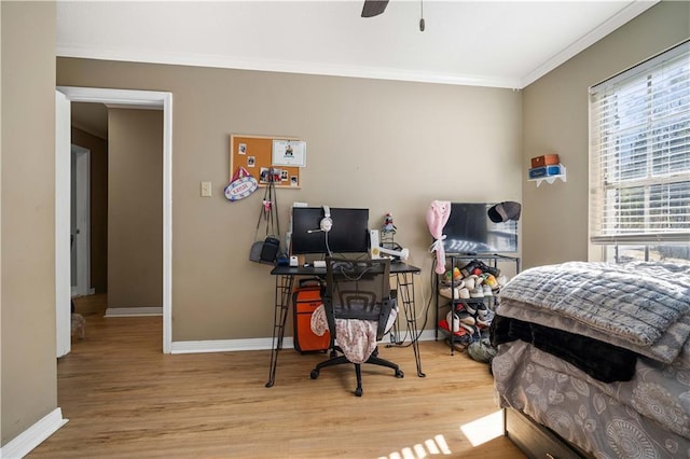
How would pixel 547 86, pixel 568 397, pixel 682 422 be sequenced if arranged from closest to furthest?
1. pixel 682 422
2. pixel 568 397
3. pixel 547 86

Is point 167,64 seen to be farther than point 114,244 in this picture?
No

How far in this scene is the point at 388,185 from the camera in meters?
2.91

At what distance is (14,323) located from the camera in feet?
4.77

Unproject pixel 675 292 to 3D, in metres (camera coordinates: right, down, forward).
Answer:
(1.01, 0.19, 0.96)

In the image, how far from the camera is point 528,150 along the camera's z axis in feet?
9.78

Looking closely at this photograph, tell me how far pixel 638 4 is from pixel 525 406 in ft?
8.18

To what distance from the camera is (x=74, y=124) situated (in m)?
4.39

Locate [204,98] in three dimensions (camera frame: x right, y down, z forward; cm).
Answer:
(-120, -112, 268)

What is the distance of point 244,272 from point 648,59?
3223 mm

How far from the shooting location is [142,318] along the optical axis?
3.60 m

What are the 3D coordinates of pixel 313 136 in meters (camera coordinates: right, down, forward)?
(-0.28, -0.83, 2.80)

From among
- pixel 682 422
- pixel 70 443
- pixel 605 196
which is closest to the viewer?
pixel 682 422

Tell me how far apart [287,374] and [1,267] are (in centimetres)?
166

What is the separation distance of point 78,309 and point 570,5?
568 centimetres

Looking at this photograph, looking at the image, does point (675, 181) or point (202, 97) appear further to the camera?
point (202, 97)

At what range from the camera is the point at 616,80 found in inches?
85.6

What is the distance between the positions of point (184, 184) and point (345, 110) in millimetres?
1540

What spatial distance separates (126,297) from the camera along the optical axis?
3699 millimetres

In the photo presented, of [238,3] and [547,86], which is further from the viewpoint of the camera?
[547,86]

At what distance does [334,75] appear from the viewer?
2814 mm

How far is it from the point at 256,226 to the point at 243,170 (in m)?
0.49

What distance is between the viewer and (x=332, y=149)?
2.82 metres
